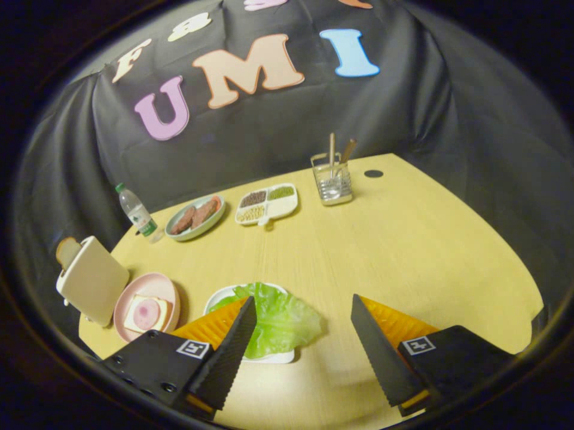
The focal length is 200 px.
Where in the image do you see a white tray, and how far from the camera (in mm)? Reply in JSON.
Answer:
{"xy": [278, 356], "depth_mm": 167}

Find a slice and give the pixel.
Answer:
(67, 251)

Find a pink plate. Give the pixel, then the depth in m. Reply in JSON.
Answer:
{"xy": [149, 285], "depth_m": 0.326}

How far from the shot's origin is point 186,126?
65.0 cm

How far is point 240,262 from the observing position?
13.90 inches

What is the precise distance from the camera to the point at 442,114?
46.6cm

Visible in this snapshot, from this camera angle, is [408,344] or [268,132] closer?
[408,344]

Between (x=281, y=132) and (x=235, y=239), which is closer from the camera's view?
(x=235, y=239)

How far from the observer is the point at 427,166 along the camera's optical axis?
59.9 centimetres

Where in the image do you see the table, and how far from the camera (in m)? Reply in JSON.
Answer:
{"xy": [397, 257], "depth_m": 0.252}

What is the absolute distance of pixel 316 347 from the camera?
6.97 inches

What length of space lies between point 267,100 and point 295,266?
638 millimetres

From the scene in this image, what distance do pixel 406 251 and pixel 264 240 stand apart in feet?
0.865

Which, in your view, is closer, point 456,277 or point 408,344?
point 408,344

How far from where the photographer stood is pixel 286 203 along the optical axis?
0.461 metres

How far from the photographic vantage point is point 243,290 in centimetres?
26.1

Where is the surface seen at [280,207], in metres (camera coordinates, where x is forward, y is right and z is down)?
(0.456, -0.016, -0.020)

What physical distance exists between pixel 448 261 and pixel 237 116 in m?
0.779

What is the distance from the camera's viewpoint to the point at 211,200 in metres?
0.576

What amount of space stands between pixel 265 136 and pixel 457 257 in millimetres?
707

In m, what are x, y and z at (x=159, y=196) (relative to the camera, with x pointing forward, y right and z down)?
(0.826, -0.638, -0.110)
